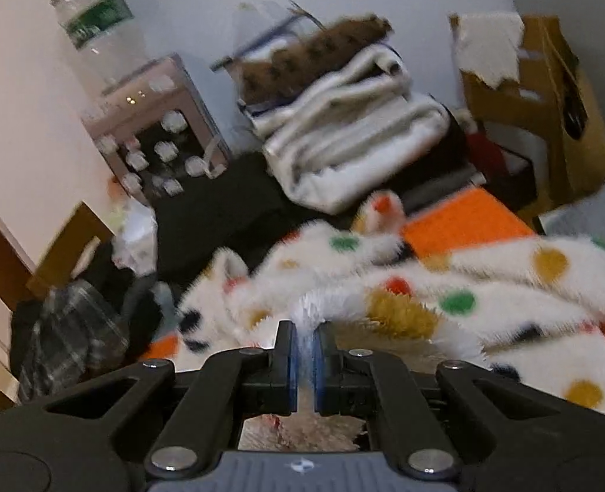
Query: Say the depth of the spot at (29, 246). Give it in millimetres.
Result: About 1269 millimetres
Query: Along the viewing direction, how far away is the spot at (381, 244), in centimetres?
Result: About 50.0 centimetres
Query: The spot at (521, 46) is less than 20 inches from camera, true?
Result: No
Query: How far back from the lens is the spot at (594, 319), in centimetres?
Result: About 33.0 centimetres
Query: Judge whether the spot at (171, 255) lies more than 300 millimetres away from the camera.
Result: Yes
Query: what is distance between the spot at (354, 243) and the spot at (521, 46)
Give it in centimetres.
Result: About 84.2 centimetres
